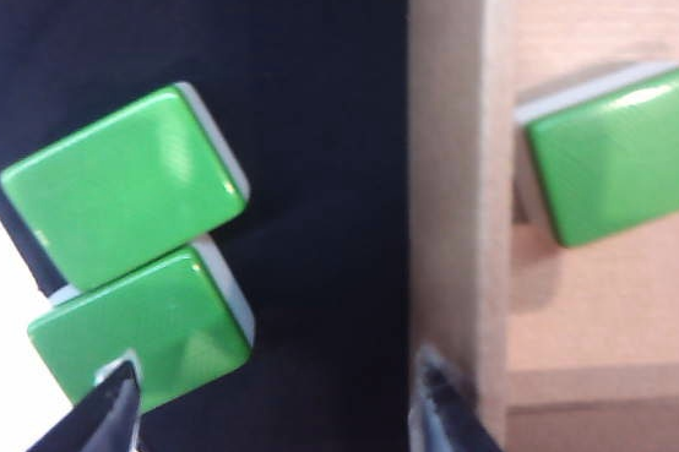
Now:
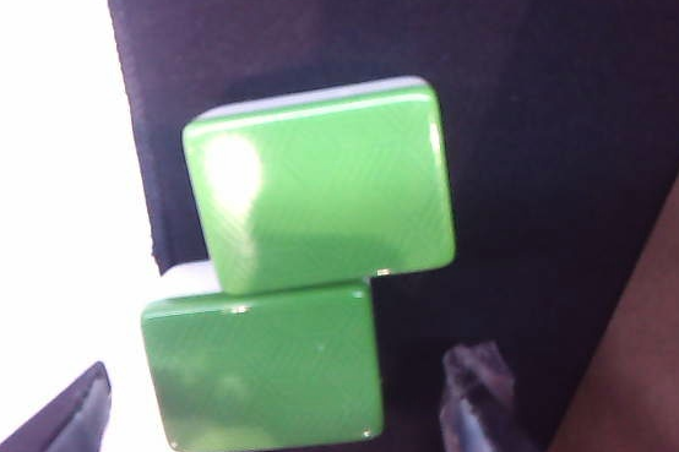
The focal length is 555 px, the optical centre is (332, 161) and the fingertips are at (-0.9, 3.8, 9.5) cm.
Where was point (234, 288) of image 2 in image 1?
[87, 284]
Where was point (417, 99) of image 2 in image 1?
[165, 98]
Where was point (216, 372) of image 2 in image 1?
[99, 355]
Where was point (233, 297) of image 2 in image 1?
[90, 291]
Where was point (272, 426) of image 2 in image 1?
[161, 384]
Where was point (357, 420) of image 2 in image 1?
[224, 355]
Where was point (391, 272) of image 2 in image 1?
[203, 231]
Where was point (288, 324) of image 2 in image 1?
[139, 297]
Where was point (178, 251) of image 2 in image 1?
[57, 278]
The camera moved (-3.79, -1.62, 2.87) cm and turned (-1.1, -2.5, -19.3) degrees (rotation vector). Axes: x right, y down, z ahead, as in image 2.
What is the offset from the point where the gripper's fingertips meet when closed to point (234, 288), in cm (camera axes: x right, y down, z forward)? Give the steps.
In image 1: (87, 284)
Lens distortion: small
Without the rotation = (87, 284) rotated by (1.1, 2.5, 19.3) degrees = (91, 189)
Disparity in x = 91 − 234 = -143 px
Pixels from centre = 91 − 332 = -241 px
Depth = (focal length × move right − pixels from centre × move ahead) ÷ disparity = (555 × (-3.79) − (-241) × 2.87) ÷ (-143) = (-2103.45 − (-691.67)) ÷ (-143) = -1411.78 ÷ (-143) = 9.9 cm
Right of the camera = (x − centre x) × depth ÷ focal length = (234 − 332) × 9.9 ÷ 555 = -1.7 cm
Down from the camera = (y − centre y) × depth ÷ focal length = (288 − 161) × 9.9 ÷ 555 = 2.3 cm
From the fingertips = (right, down, depth) − fingertips = (-1.7, 2.3, 9.9) − (-0.9, 3.8, 9.5) = (-0.8, -1.5, 0.4) cm
Between the fingers? maybe
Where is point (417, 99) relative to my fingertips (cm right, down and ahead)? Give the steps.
In image 1: (165, 98)
Lens distortion: small
Without the rotation = (165, 98) rotated by (1.1, 2.5, 19.3) degrees = (222, 41)
Disparity in x = 222 − 417 = -195 px
Pixels from centre = 222 − 332 = -110 px
Depth = (focal length × move right − pixels from centre × move ahead) ÷ disparity = (555 × (-3.79) − (-110) × 2.87) ÷ (-195) = (-2103.45 − (-315.7)) ÷ (-195) = -1787.75 ÷ (-195) = 9.2 cm
Right of the camera = (x − centre x) × depth ÷ focal length = (417 − 332) × 9.2 ÷ 555 = 1.4 cm
Down from the camera = (y − centre y) × depth ÷ focal length = (99 − 161) × 9.2 ÷ 555 = -1.0 cm
From the fingertips = (right, down, depth) − fingertips = (1.4, -1.0, 9.2) − (-0.9, 3.8, 9.5) = (2.3, -4.8, -0.3) cm
Between the fingers? no
